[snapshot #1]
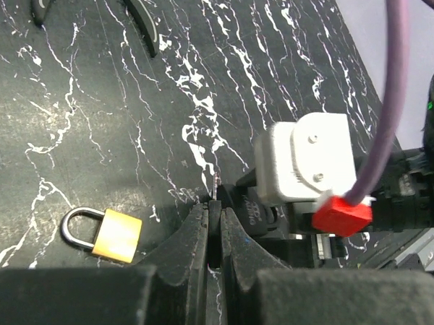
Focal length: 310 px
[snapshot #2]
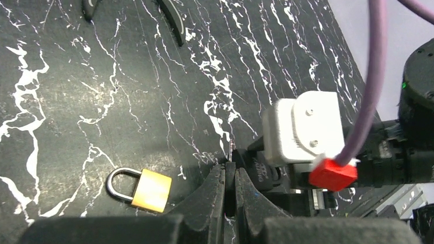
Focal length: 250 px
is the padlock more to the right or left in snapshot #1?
left

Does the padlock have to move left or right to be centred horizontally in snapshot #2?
right

